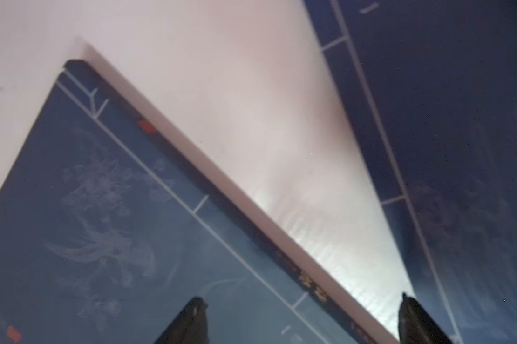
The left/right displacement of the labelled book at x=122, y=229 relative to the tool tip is 73 mm to the left.
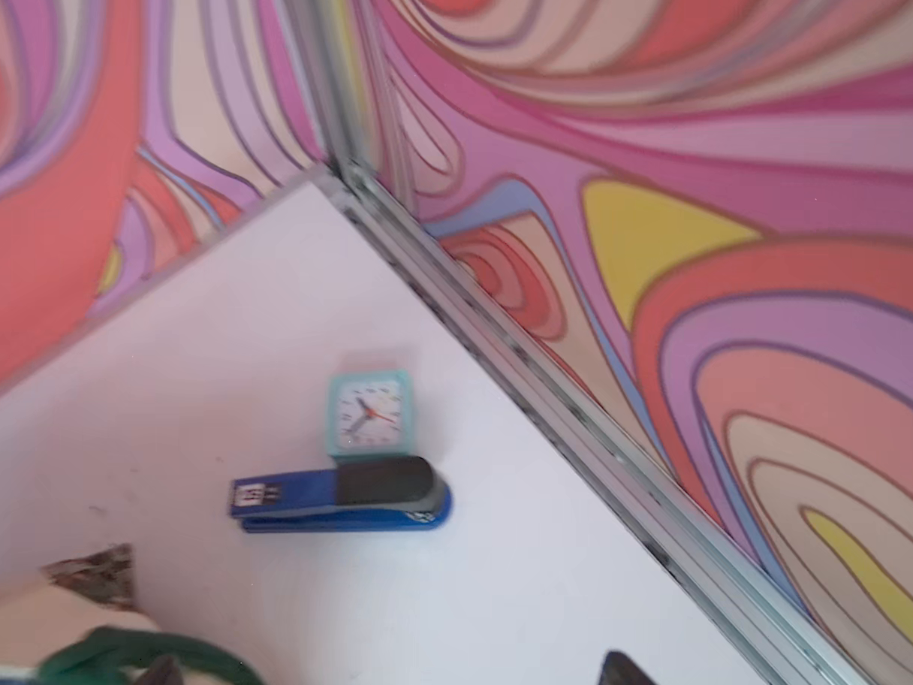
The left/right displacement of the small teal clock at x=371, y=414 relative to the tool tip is 23 mm to the left.
